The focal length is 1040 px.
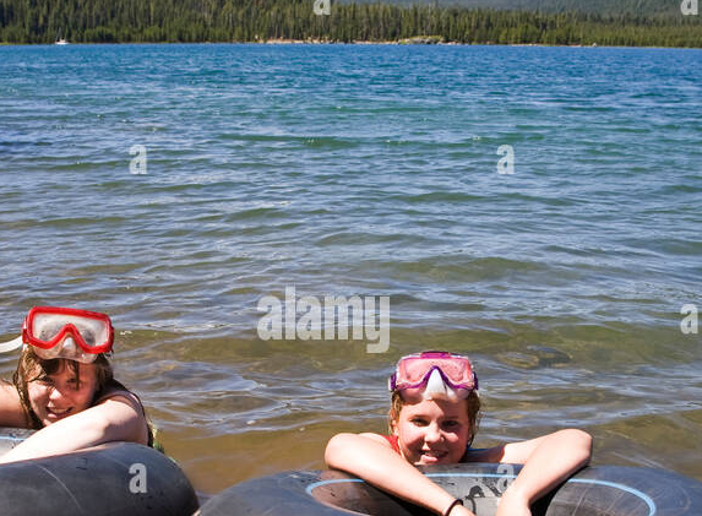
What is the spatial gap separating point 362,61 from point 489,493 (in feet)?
251

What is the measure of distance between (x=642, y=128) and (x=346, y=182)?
494 inches

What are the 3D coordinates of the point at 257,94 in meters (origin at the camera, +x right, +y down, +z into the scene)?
(-3.36, -5.79, 38.16)

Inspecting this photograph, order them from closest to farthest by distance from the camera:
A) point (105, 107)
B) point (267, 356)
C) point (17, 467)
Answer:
point (17, 467) → point (267, 356) → point (105, 107)

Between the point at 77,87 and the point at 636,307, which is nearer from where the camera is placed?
the point at 636,307

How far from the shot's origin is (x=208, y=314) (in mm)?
8997

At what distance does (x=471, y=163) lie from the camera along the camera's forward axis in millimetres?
18942

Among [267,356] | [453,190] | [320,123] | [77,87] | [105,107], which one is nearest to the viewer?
[267,356]

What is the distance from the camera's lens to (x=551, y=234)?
490 inches

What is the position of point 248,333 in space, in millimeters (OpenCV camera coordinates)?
(-838, 621, 8426)

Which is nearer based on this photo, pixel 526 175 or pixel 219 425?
pixel 219 425

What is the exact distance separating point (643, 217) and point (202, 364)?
7925mm

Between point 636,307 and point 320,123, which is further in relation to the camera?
point 320,123

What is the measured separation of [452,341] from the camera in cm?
835

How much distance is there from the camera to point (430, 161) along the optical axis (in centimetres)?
1921

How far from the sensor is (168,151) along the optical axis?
20.6m

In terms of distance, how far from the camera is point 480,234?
40.5 feet

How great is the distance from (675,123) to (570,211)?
606 inches

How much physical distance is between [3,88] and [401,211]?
1291 inches

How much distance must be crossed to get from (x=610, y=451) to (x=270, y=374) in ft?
8.43

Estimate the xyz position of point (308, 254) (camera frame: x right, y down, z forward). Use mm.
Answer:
(-471, -30, 11430)

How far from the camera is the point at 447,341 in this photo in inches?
329

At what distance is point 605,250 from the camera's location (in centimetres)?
1166
